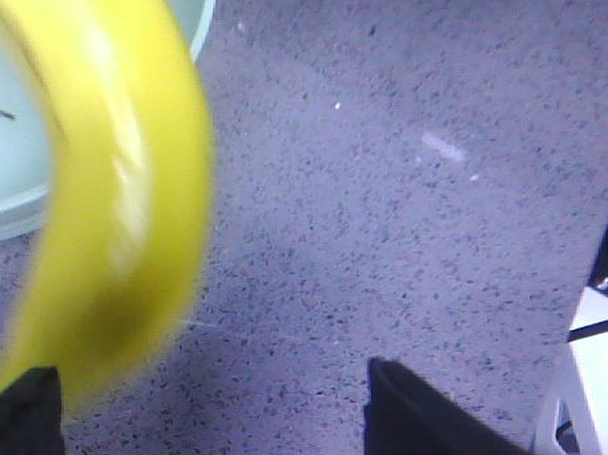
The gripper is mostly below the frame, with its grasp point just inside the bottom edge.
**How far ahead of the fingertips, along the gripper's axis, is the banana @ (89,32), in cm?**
4.8 cm

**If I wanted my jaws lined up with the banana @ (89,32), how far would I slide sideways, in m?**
0.025 m left

